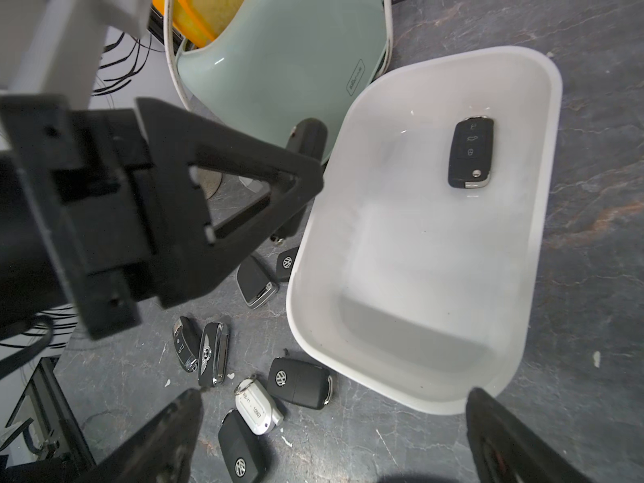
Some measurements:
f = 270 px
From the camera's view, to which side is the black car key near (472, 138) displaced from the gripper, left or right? right
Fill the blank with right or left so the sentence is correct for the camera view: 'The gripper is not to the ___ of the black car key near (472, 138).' right
